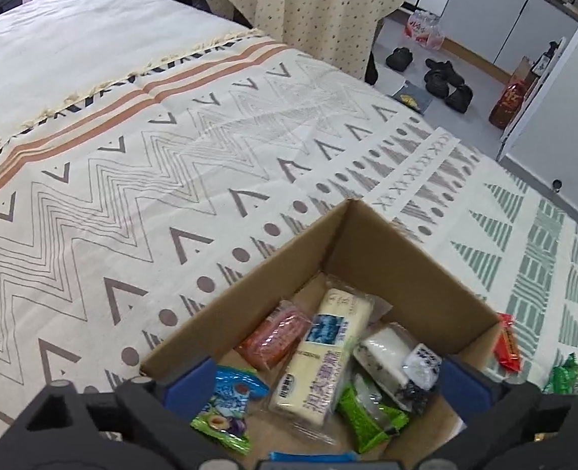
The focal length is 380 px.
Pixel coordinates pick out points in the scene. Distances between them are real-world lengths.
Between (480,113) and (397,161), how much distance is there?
151.9 cm

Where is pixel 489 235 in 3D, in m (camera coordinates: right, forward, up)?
(0.260, 0.440, 0.004)

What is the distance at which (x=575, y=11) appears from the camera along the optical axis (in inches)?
64.71

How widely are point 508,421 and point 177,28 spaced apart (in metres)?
0.819

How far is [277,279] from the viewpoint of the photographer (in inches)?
10.18

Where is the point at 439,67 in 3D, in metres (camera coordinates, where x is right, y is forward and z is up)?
(0.790, 1.773, 0.932)

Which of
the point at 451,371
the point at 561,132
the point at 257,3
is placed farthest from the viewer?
the point at 561,132

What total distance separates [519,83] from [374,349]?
178.4 centimetres

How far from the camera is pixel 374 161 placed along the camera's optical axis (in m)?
0.494

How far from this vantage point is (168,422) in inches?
2.86

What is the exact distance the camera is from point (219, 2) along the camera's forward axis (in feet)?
3.543

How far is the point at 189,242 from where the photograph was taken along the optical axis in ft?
1.122

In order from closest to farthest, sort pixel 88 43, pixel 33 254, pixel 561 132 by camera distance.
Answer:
pixel 33 254 < pixel 88 43 < pixel 561 132

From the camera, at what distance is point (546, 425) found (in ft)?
0.227

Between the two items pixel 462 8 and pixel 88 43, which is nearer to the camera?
pixel 88 43

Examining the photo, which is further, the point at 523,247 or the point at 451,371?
the point at 523,247

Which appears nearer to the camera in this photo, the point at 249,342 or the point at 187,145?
the point at 249,342

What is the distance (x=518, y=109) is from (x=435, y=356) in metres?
1.701

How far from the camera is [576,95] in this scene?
1038mm

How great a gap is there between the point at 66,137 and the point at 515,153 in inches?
61.63

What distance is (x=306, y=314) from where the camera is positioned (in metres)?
0.303

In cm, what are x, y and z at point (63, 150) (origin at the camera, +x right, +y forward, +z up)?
(-28.5, 40.0, 11.1)

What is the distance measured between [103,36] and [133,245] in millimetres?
565
